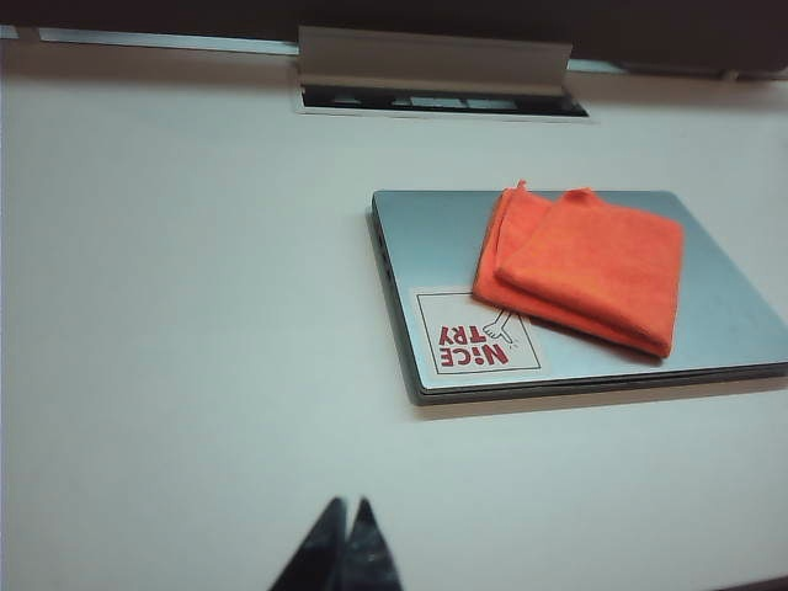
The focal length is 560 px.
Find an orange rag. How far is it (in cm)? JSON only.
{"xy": [584, 264], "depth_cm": 45.9}
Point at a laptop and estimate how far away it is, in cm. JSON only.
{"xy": [469, 350], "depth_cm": 39.7}
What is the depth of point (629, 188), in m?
0.626
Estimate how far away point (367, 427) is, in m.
0.364
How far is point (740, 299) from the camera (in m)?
0.483
